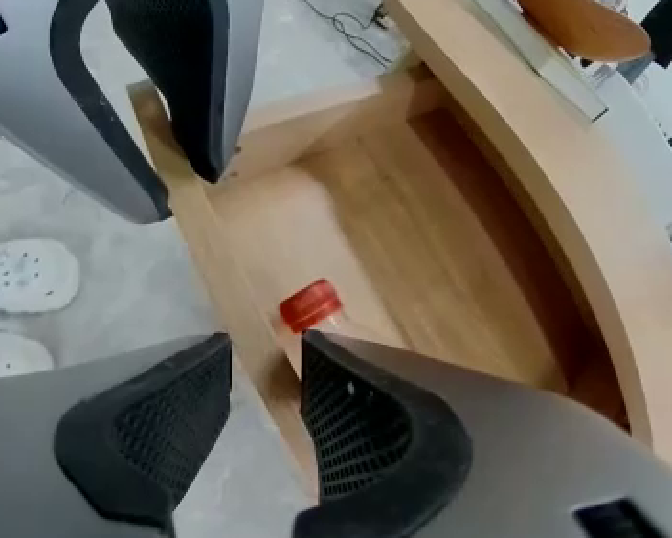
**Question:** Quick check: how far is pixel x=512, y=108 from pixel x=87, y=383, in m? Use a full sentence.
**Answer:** Between pixel x=512, y=108 and pixel x=87, y=383, the distance is 0.241 metres.

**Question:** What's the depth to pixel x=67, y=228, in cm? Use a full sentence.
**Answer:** From the viewpoint of this photo, pixel x=67, y=228 is 34.8 centimetres away.

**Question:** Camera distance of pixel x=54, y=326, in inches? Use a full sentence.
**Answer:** From the viewpoint of this photo, pixel x=54, y=326 is 12.5 inches away.

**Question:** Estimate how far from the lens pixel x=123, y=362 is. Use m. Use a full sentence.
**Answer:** The range from the camera to pixel x=123, y=362 is 0.072 metres.

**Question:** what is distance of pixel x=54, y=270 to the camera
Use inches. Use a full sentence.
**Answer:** Pixel x=54, y=270 has a depth from the camera of 12.2 inches.

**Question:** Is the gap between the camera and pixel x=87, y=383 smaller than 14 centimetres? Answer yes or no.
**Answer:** Yes

